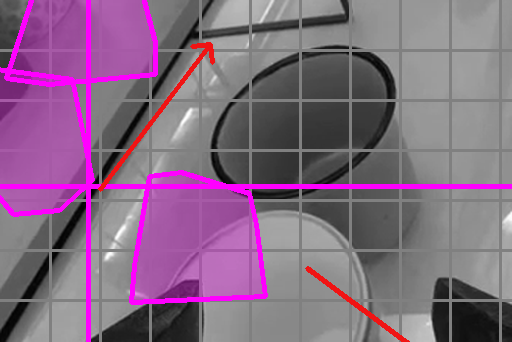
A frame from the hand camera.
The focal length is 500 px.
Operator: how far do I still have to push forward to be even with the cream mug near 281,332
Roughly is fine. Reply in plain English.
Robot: To be level with the cream mug near 281,332, the gripper must still advance 7 cm.
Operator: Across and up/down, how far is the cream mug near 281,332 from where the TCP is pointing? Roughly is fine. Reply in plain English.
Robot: Along its own axes, the gripper should go toward the cream mug near 281,332 by 1 cm to the left and 5 cm down.
